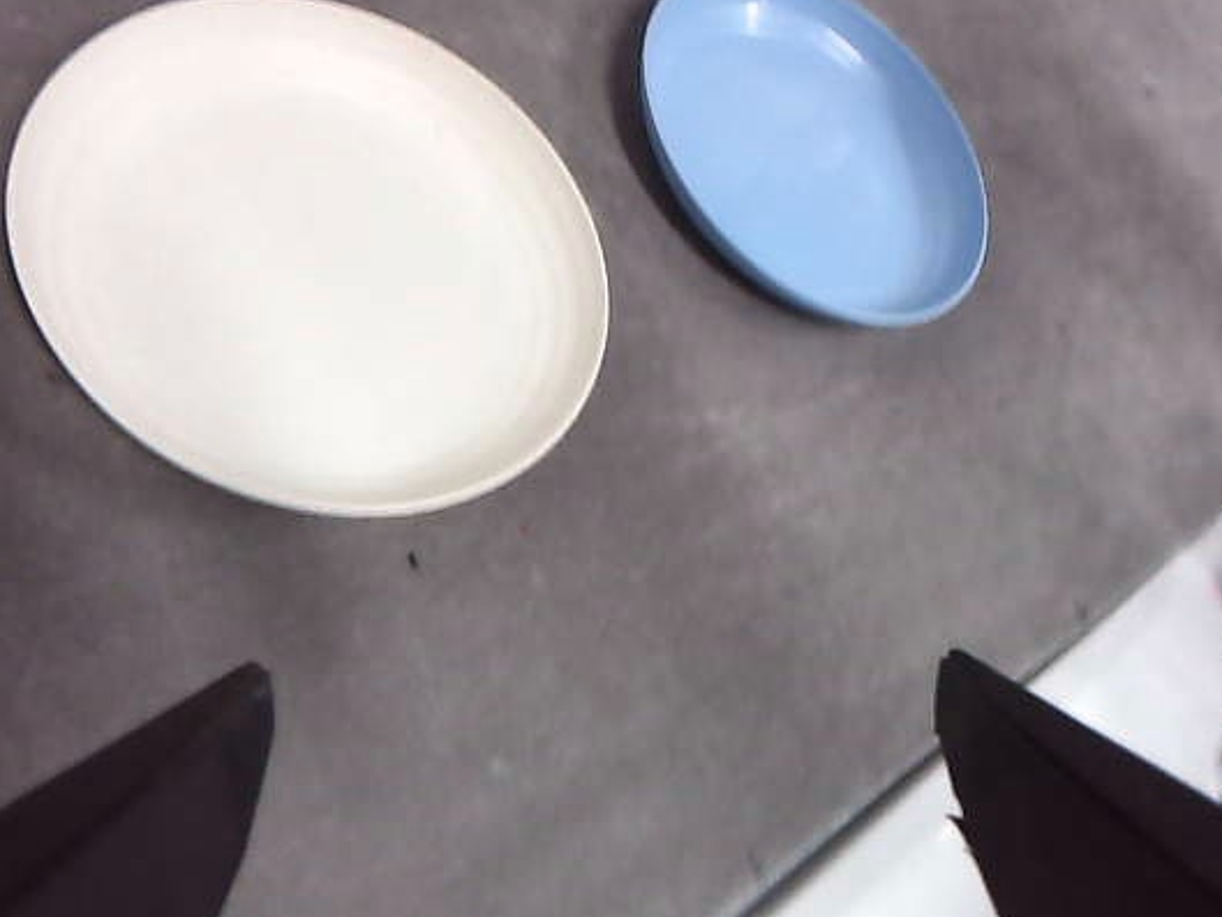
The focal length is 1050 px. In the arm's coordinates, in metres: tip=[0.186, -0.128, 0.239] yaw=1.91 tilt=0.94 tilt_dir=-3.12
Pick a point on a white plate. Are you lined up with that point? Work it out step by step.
White plate: pixel (306, 250)
Where the gripper would land, going straight down: (304, 896)
Gap right in the picture ≈ -0.032 m
Gap up in the picture ≈ 0.213 m
Picture right, in the arm's axes = (cos(yaw), sin(yaw)) = (cos(1.91), sin(1.91)) = (-0.333, 0.943)
Picture up, in the arm's axes = (-sin(yaw), cos(yaw)) = (-0.943, -0.333)
Move = gap right · picture right + gap up · picture up = -0.032 · (-0.333, 0.943) + 0.213 · (-0.943, -0.333) = (-0.190, -0.101) m
New position = tip + move = (0.186, -0.128) + (-0.190, -0.101) = (-0.004, -0.229) m
Distance to move = √((-0.190)² + (-0.101)²) = 0.215 m
Lined up (within 0.02 m)? 0.215 ≥ 0.02, so no
